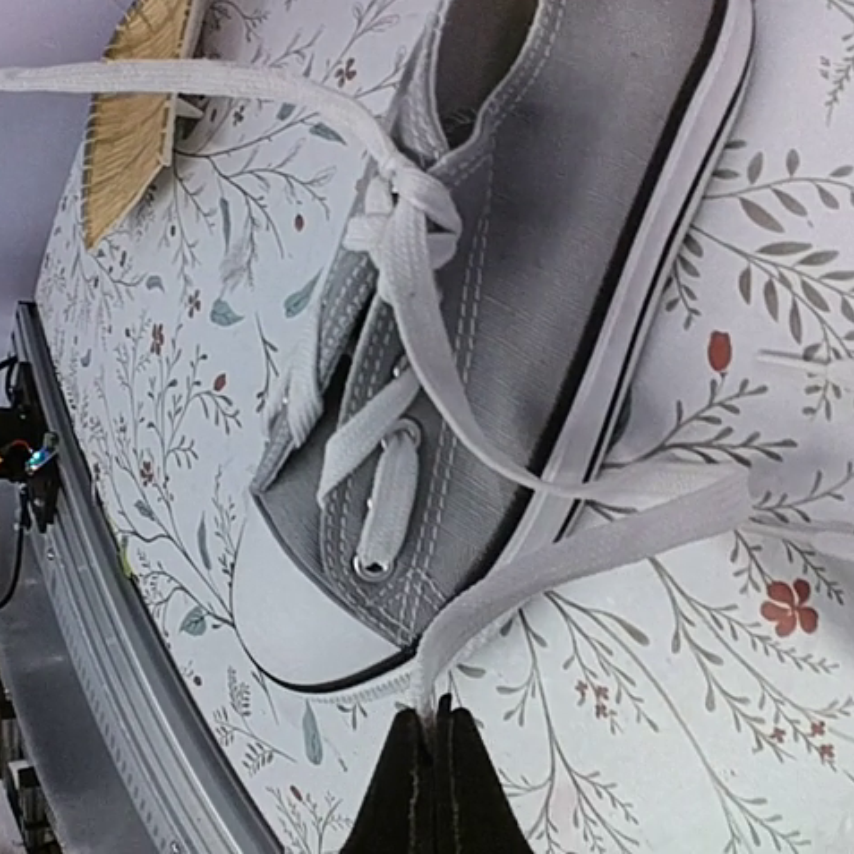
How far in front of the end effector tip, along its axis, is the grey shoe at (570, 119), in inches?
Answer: about 2.7 inches
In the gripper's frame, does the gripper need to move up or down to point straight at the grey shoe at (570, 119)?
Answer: up
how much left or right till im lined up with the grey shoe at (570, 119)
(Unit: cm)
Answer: 2.9 centimeters right
